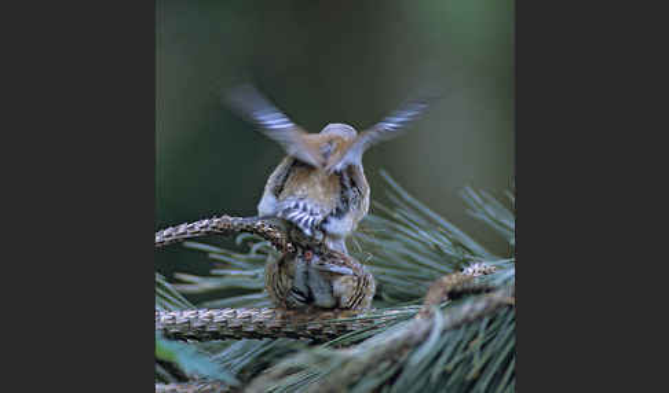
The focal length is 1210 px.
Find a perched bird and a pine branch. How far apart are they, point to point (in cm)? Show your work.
Perched bird: pixel (318, 166), depth ≈ 78.3 cm
Pine branch: pixel (269, 322), depth ≈ 76.4 cm
Difference across the image ≈ 10.3 cm
Depth difference = 78.3 - 76.4 = 1.9 cm
Distance = √(difference across the image² + depth difference²) = √(10.3² + 1.9²) = 10.5 cm
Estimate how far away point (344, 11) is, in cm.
79.7
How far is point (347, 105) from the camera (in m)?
0.82
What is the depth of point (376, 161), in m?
0.81
